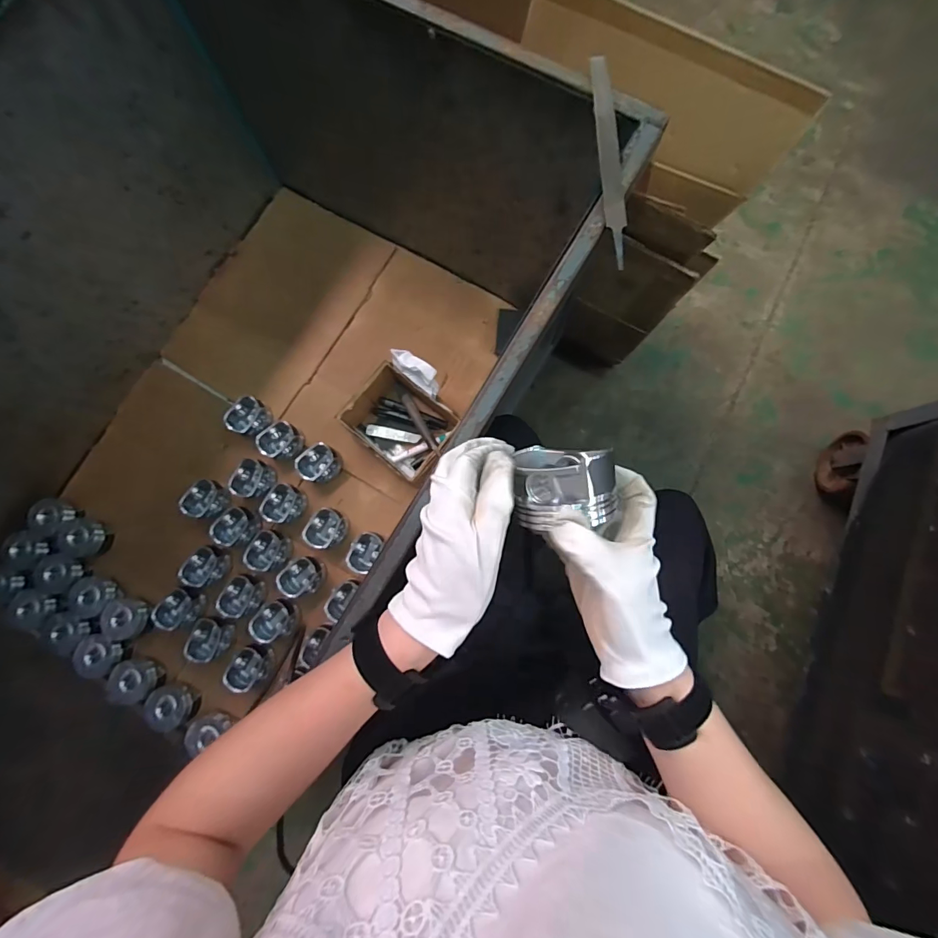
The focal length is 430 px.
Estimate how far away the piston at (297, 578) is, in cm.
85.2
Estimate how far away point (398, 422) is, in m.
0.820
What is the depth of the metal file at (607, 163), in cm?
44.1
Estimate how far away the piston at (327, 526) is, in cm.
87.0
